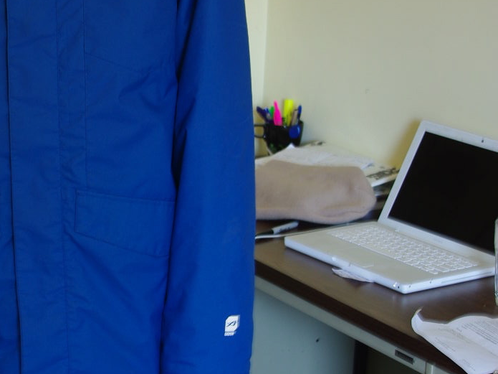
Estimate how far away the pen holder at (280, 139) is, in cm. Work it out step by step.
Edges: (262, 134), (302, 134)
Actual size: about 8.7 cm
Size in pixels = 302 - 262 = 40 px
Focal length: about 1670 px
Distance from the camera = focal length * actual size / size in pixels = 1670 * 8.7 / 40 = 363.2 cm
